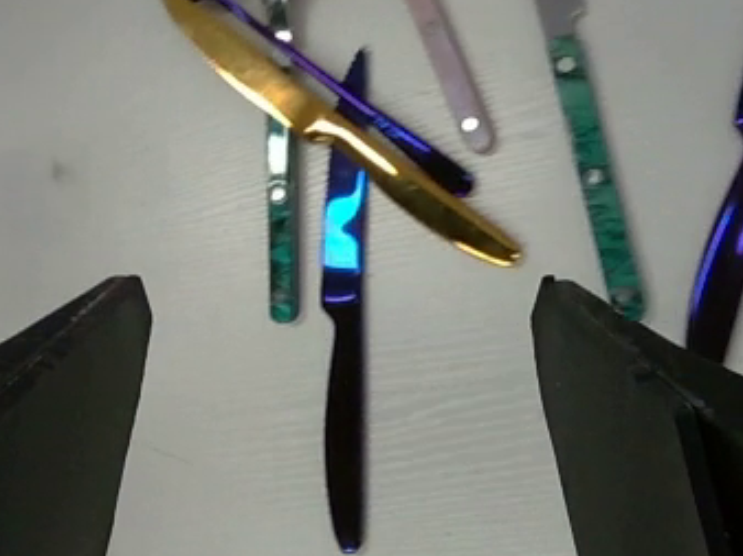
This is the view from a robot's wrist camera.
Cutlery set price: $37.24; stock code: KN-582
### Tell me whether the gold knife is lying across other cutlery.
Yes, the gold knife lies across other pieces of cutlery.

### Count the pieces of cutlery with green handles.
Two

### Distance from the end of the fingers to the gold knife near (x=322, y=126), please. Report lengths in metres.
0.235 m, roughly.

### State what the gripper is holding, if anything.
The gripper isn't holding anything; its jaws are open.

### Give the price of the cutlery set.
The cutlery set costs $37.24.

